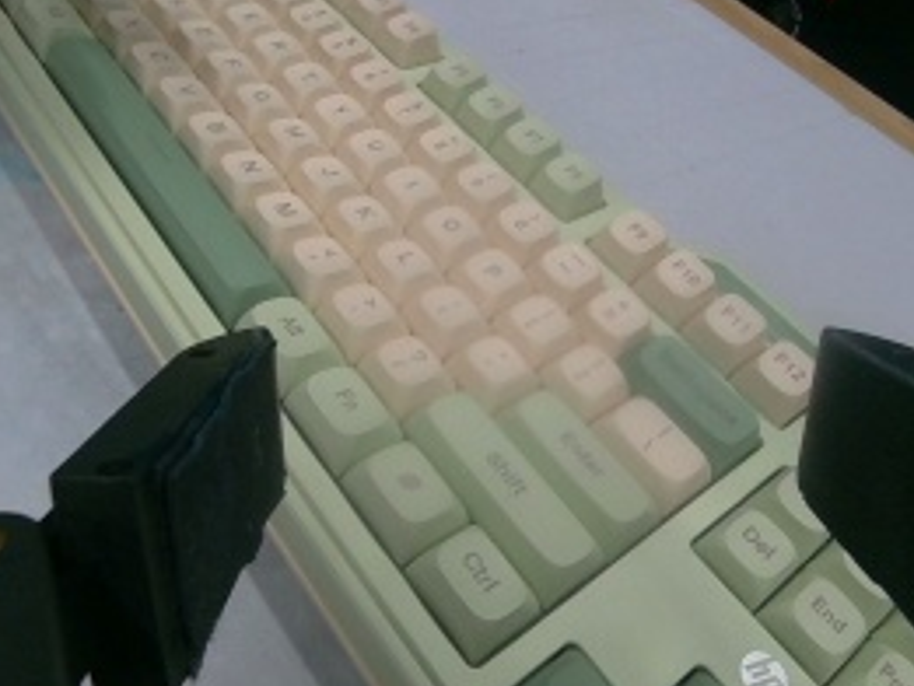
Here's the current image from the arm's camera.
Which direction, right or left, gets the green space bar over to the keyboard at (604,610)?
right
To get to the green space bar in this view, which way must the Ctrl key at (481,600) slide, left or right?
left
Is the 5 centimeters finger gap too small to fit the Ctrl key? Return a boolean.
false
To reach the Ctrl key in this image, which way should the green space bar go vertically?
down
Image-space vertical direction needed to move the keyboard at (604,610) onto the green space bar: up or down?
up
